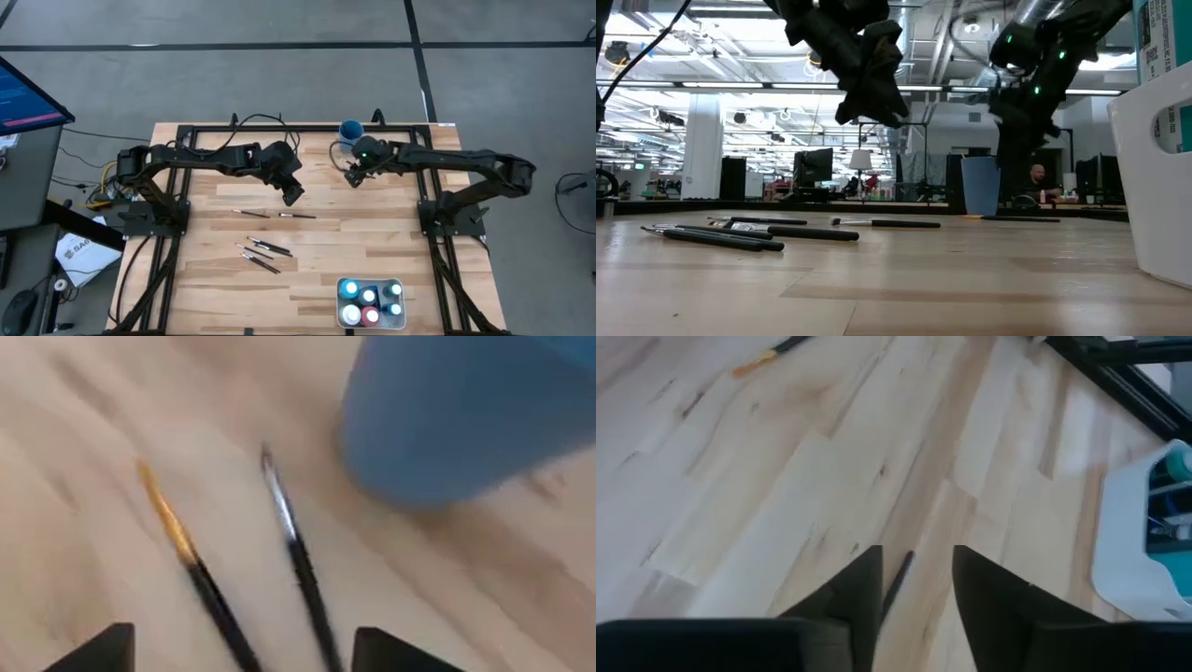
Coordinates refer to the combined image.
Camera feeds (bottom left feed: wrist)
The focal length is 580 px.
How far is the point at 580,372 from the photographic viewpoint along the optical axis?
121 mm

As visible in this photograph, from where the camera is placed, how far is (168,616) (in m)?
0.20

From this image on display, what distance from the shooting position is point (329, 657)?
20.9 centimetres

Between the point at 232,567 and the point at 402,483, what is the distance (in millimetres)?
67

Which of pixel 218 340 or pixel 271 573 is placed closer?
pixel 271 573

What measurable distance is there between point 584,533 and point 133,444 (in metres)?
0.18

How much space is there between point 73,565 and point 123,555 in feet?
0.06

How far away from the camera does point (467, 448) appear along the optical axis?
0.549 ft

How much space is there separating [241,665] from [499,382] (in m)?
0.12

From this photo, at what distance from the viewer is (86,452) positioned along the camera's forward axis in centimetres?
21.4

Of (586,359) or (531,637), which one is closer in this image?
(586,359)

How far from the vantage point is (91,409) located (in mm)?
220

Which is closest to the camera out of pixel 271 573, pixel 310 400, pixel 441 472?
pixel 441 472

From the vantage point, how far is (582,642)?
0.762 ft

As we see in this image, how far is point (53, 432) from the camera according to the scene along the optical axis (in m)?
0.21

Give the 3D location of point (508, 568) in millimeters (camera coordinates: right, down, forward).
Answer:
(79, 25, 236)

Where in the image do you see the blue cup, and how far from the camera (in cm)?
(509, 361), 12.5 cm

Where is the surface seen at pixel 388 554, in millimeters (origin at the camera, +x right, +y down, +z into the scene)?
(33, 20, 227)
